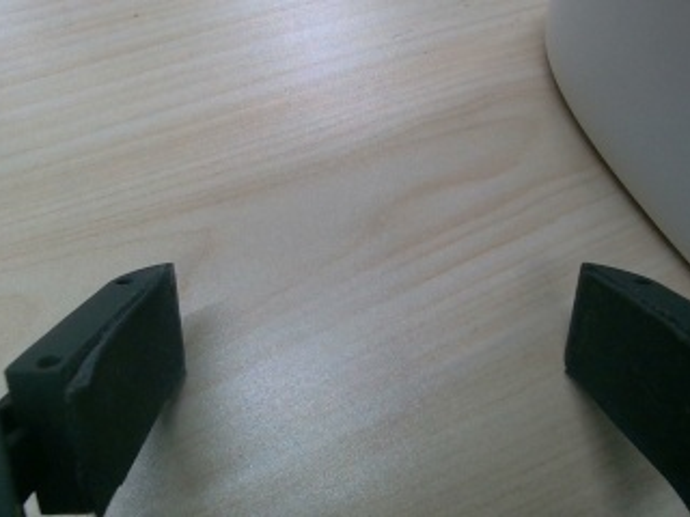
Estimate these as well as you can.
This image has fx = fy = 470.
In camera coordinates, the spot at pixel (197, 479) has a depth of 0.097 metres.
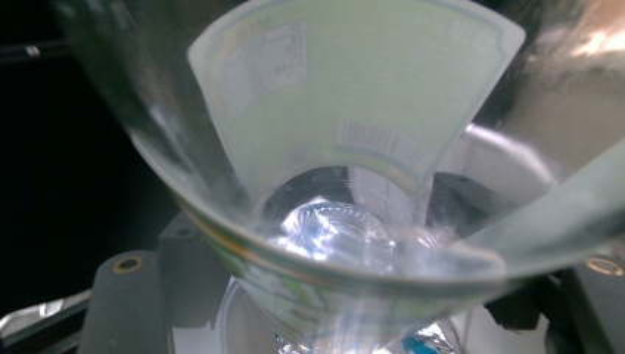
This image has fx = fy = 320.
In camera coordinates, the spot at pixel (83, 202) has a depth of 1.136 metres.
